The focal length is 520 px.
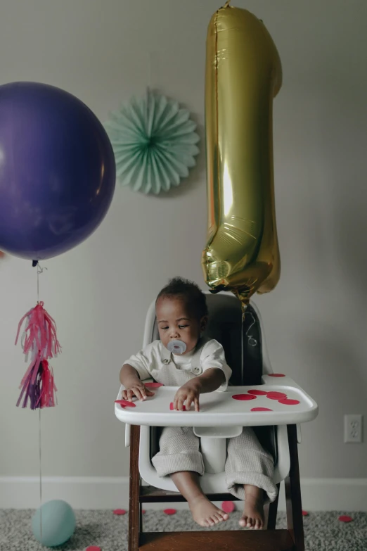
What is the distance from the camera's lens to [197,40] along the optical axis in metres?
1.88

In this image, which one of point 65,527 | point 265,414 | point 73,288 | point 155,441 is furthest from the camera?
point 73,288

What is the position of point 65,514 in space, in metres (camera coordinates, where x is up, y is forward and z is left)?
(-0.75, 1.64, 0.37)

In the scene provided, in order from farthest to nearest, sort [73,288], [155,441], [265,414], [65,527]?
[73,288], [65,527], [155,441], [265,414]

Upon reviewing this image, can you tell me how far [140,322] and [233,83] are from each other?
37.4 inches

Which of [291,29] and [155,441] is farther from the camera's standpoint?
[291,29]

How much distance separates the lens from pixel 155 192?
6.13ft

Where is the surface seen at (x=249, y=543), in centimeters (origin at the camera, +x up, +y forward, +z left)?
(-61, 118, -15)

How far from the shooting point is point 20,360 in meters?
1.93

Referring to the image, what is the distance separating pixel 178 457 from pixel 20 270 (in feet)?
3.33

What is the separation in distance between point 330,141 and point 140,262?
81 cm

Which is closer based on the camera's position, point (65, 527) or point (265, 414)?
point (265, 414)

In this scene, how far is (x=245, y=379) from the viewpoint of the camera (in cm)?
149

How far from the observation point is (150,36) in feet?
6.18

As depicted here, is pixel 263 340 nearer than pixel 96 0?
Yes

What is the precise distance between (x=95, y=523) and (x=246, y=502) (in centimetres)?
84

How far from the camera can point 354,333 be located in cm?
188

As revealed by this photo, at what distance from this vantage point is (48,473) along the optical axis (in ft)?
6.31

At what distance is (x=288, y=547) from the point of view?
1192 millimetres

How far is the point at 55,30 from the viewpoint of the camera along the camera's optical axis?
1896 mm

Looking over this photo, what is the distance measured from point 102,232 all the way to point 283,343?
2.55ft

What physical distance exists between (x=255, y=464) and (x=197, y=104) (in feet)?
4.11

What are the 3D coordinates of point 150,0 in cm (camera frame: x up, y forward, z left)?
(100, 189, 12)
